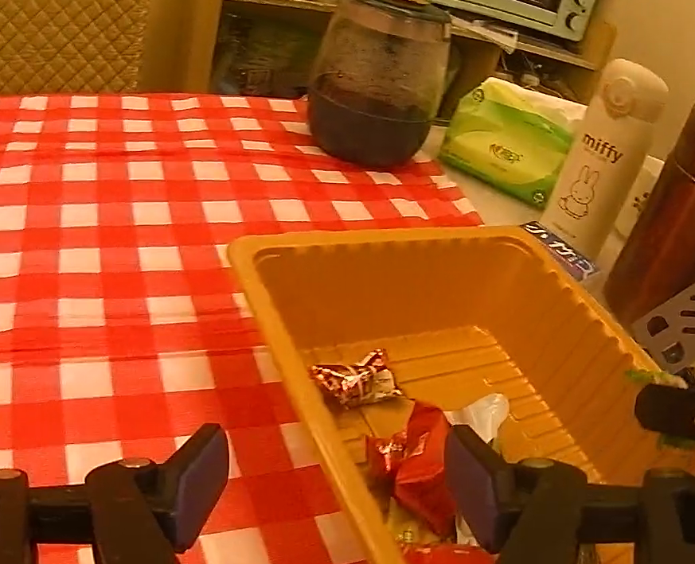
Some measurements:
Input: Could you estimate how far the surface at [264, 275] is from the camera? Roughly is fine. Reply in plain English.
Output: Around 31cm.
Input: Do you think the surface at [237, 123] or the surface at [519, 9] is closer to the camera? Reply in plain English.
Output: The surface at [237, 123], I think.
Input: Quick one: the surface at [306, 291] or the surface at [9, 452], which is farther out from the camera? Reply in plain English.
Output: The surface at [306, 291], it's more distant.
